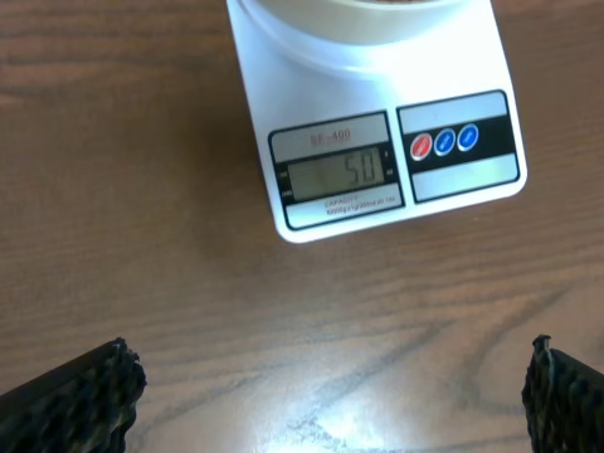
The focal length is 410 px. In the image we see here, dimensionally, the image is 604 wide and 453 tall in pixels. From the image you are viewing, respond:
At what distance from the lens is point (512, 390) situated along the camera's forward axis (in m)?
0.234

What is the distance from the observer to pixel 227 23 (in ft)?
0.813

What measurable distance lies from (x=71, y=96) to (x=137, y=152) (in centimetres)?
5.0

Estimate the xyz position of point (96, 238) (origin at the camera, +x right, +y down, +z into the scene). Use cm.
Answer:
(-11.3, 0.7, 23.5)

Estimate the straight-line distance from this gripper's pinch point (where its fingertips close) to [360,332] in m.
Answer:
0.145

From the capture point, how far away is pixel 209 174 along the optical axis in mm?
240

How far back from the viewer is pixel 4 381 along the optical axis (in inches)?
8.98

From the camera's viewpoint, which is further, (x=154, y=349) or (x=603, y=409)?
(x=154, y=349)

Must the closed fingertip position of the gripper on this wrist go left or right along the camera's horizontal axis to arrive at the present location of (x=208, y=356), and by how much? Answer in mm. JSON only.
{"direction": "left", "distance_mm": 59}

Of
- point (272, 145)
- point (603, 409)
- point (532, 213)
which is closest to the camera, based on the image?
point (603, 409)

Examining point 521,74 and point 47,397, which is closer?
point 47,397

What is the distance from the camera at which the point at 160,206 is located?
9.36 inches

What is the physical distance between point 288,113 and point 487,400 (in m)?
0.202

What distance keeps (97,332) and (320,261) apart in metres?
0.128

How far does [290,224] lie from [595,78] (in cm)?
22.5

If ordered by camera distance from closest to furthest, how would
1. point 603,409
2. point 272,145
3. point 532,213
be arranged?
point 603,409 < point 272,145 < point 532,213

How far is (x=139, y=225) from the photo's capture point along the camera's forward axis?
237 millimetres

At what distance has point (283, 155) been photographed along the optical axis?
22.1cm

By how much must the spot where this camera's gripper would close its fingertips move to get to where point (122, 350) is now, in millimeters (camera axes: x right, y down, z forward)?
(-47, -6, 0)

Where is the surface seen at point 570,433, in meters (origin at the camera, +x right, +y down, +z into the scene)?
(0.054, 0.042, 0.077)

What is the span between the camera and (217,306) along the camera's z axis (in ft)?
0.768

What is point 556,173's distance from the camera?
0.246m

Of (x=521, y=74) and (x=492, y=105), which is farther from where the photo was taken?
(x=521, y=74)

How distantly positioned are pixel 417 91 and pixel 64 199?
20.5 centimetres

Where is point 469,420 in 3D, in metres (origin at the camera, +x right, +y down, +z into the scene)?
(0.099, 0.115, 0.232)

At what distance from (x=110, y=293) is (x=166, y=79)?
0.412ft

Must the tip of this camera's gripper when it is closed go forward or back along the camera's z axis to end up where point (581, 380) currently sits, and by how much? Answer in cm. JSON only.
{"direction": "back", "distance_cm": 2.1}
